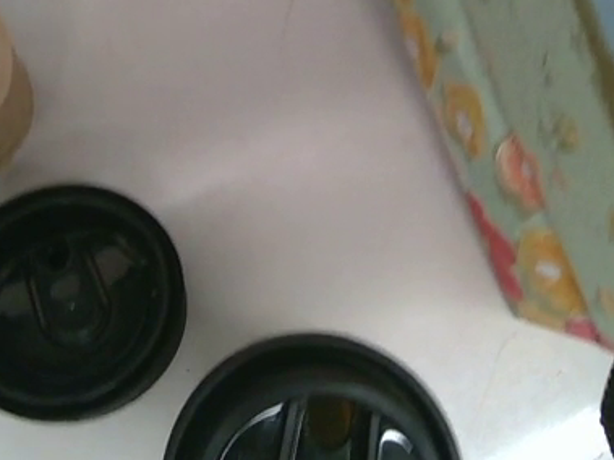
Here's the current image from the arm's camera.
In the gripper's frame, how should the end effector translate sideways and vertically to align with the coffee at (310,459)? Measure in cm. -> It's 0.8 centimetres right and 8.4 centimetres down.
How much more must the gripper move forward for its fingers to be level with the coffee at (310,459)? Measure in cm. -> 5.4 centimetres forward.
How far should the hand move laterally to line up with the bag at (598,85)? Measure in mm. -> Looks like 94 millimetres right.
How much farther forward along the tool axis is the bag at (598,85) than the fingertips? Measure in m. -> 0.110 metres along the approach axis.
